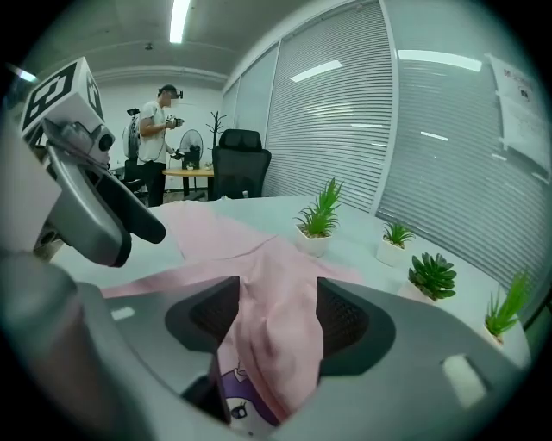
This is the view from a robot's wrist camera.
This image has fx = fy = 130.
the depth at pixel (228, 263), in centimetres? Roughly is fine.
17 centimetres.
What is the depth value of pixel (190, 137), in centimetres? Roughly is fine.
216 centimetres.
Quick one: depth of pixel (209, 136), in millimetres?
2533 millimetres.
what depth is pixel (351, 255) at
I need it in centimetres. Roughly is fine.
23 centimetres.
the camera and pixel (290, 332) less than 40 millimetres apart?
No.
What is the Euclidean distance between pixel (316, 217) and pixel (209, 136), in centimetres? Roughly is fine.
336 centimetres.
